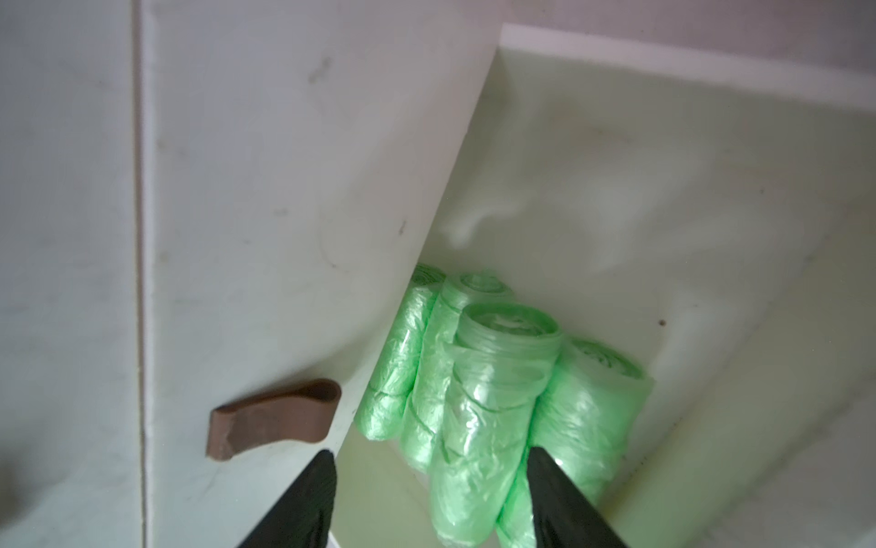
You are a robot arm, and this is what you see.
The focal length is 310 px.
The camera sees the green roll at <403, 355> at a depth of 0.153m.
The lateral shift required before the jaws line up with the green roll at <403, 355> is 0.015m left.
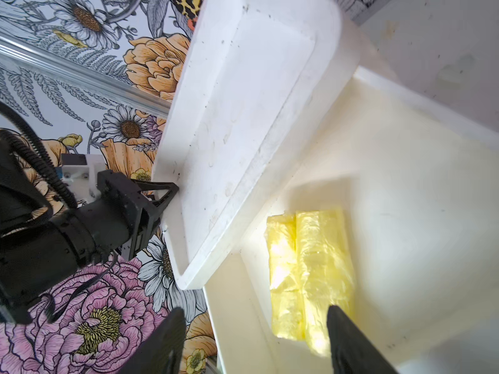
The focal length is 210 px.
The camera sees the yellow roll at <326, 269> at a depth of 0.158m.
The lateral shift required before the jaws line up with the yellow roll at <326, 269> is 0.052m right.
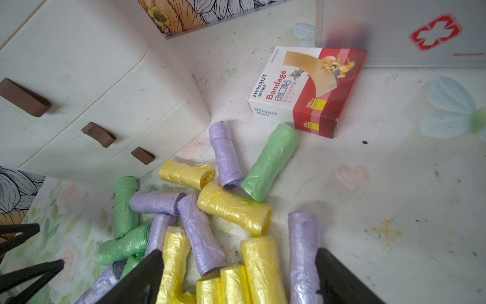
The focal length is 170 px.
The camera sees the bandage box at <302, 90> at a depth of 0.237m.
The lateral shift required before the jaws line up with the green roll at <282, 143> is 0.058m right.
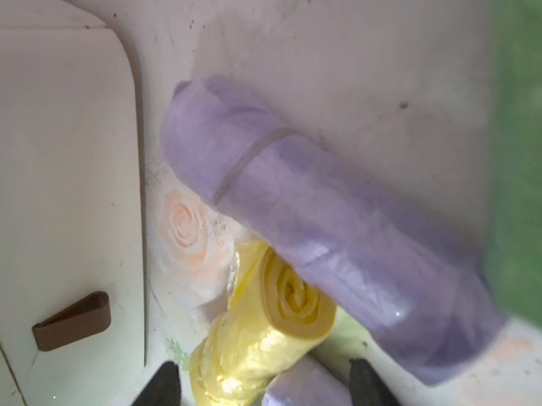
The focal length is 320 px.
The camera sees the yellow roll at a depth of 0.110m.
The lateral shift required before the jaws line up with the yellow roll is 0.005m right.
